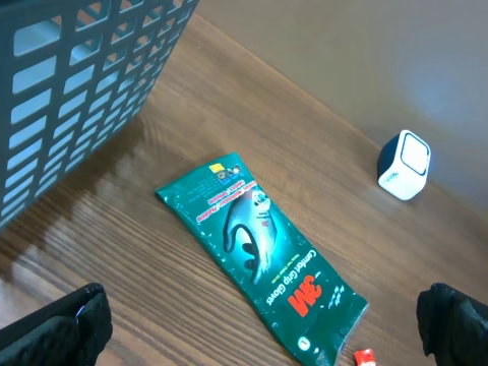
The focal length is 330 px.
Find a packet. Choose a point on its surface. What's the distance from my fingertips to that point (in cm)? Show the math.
Where the fingertips would meet: pixel (266, 300), depth ≈ 9.5 cm
Packet: pixel (310, 308), depth ≈ 41.2 cm
Ahead = object depth - fingertip depth = 41.2 - 9.5 = 31.7 cm
Right of the fingertips ≈ 5.2 cm
Down from the fingertips ≈ 12.3 cm
Distance = √(ahead² + right² + down²) = √(31.7² + 5.2² + 12.3²) = 34.4 cm
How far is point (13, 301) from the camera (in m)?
0.273
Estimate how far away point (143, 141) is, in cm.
43.8
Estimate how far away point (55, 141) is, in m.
0.258
